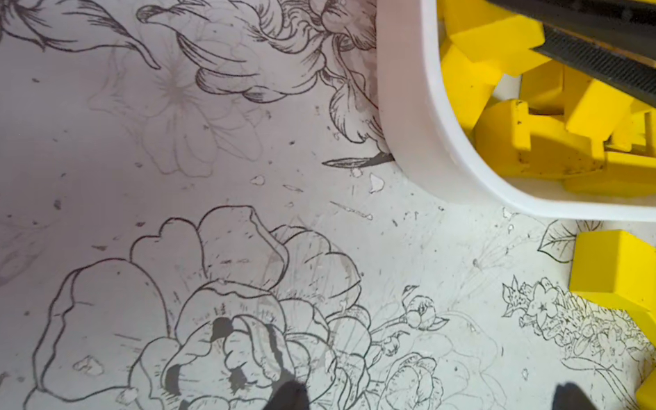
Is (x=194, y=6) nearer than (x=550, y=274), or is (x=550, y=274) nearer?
(x=194, y=6)

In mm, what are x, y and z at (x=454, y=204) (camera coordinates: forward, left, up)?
(212, -59, 0)

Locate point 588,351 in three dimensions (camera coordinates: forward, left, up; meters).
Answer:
(0.230, -0.136, -0.072)

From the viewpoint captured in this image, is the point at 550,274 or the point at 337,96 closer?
the point at 337,96

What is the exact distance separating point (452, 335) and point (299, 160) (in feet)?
0.317

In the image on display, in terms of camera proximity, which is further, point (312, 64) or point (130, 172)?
point (312, 64)

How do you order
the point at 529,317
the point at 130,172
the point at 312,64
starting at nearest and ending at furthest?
the point at 130,172 → the point at 312,64 → the point at 529,317

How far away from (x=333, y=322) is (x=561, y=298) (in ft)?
0.398

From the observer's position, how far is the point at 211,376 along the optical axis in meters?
0.176

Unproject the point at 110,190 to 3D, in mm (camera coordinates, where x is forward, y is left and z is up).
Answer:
(171, 67, 6)

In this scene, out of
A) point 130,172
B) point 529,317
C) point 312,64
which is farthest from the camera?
point 529,317

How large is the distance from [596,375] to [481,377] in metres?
0.075

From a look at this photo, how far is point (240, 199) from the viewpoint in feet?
0.601

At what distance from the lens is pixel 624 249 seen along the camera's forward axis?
206 mm

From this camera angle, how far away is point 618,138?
209 millimetres

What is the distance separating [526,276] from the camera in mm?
222

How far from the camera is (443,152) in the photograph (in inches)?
5.86

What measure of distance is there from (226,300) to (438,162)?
8.6 cm

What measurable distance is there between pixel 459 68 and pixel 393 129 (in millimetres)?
45

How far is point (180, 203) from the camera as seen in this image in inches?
6.96

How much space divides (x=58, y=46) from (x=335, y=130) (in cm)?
9.4

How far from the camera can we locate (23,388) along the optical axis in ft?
0.529

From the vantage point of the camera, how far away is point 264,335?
0.182 metres
